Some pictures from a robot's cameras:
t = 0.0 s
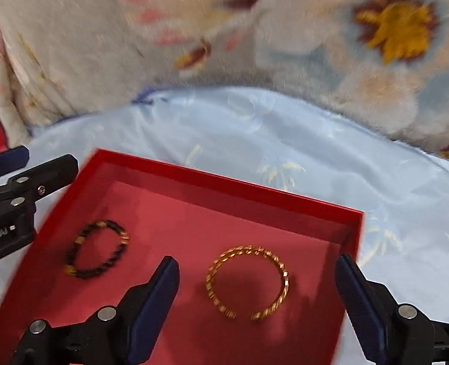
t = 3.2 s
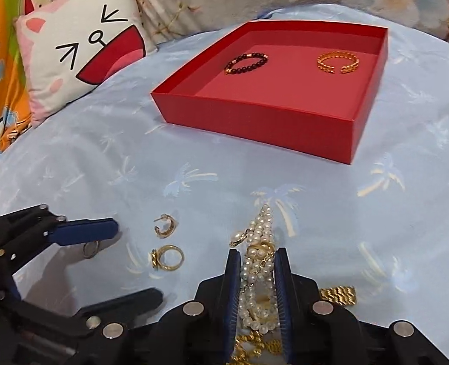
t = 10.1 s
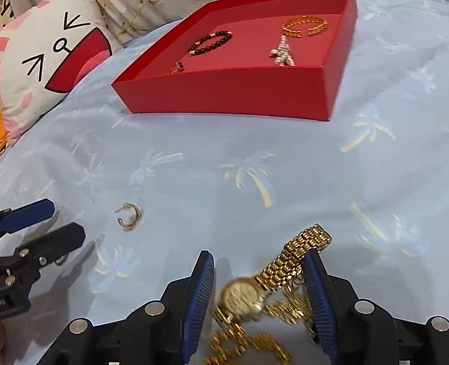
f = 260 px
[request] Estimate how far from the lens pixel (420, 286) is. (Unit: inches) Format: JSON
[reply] {"estimate_in": 3.6}
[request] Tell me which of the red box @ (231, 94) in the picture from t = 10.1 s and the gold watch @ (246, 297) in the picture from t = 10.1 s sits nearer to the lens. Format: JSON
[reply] {"estimate": "gold watch"}
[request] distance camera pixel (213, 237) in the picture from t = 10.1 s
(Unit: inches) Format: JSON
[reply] {"estimate_in": 6.0}
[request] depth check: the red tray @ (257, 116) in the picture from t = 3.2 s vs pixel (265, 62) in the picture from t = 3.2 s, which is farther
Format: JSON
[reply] {"estimate": "pixel (265, 62) in the picture from t = 3.2 s"}
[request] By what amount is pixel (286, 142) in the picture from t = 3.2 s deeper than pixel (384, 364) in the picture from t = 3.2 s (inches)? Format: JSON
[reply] {"estimate_in": 7.2}
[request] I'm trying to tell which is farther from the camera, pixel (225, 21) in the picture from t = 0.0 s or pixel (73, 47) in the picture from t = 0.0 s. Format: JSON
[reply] {"estimate": "pixel (73, 47) in the picture from t = 0.0 s"}
